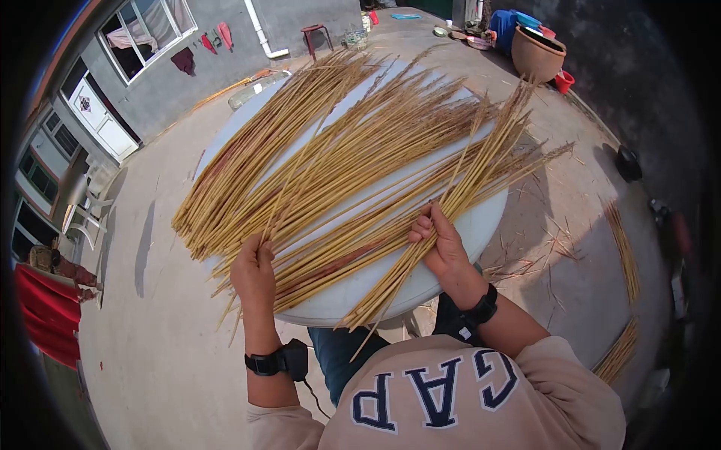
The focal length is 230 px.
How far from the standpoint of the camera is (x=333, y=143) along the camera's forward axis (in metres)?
0.52

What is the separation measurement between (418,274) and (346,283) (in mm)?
125

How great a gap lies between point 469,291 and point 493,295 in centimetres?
4.4

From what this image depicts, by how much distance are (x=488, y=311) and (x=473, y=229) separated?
0.16 metres

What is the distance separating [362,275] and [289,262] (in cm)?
13.8

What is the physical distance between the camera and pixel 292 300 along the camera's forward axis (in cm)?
38.1

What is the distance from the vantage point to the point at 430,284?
14.70 inches

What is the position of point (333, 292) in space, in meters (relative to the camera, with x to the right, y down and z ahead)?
(-0.050, 0.123, 0.391)

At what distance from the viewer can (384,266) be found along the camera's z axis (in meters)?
0.41

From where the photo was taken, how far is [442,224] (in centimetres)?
34.7

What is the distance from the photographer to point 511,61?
1987 millimetres

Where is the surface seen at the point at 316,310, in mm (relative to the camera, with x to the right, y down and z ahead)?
(-82, 158, 388)

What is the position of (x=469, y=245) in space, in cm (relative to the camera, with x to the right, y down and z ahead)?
(19.5, 4.2, 38.6)

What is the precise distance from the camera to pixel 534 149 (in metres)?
0.46

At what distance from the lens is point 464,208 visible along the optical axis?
377 mm

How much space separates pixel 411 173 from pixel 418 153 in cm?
5.3

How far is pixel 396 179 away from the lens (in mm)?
452

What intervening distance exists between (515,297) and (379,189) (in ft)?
3.33
